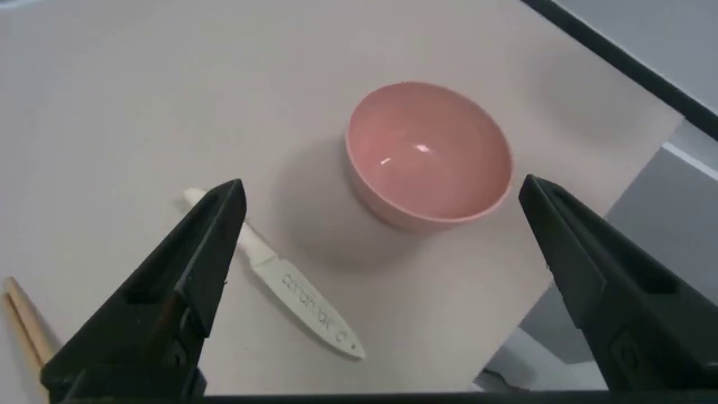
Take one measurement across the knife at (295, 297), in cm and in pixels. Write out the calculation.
Actual size ≈ 2.5 cm
Edge pixels: (286, 306), (310, 284)
Size in the image = √((310 - 286)² + (306 - 284)²) = 33 px
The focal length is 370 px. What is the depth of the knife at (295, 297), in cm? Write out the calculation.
Depth = focal length × actual size / size in the image = 370 × 2.5 / 33 = 28.0 cm
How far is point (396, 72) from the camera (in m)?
0.48
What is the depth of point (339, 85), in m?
0.45
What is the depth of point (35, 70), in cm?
37.0
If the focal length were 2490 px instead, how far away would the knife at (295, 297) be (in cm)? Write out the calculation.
Depth = focal length × actual size / size in the image = 2490 × 2.5 / 33 = 188.6 cm
